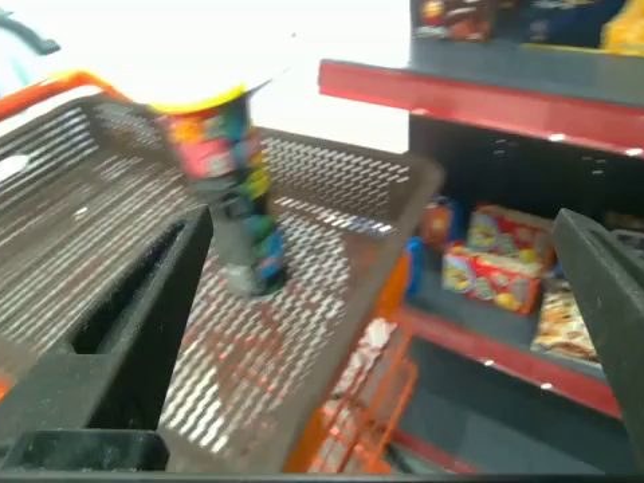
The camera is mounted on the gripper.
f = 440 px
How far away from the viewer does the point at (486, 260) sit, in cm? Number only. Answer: 69.9
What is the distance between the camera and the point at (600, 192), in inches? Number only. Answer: 25.6
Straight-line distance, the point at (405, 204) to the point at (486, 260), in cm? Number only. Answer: 31.3
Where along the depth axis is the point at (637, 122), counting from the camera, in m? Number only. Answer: 0.381
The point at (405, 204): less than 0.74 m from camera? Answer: yes
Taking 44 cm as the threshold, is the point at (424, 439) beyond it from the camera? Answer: yes
